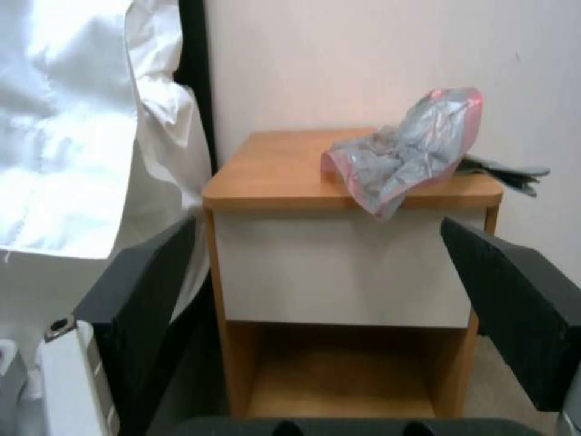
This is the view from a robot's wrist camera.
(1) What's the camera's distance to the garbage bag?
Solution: 14.8 inches
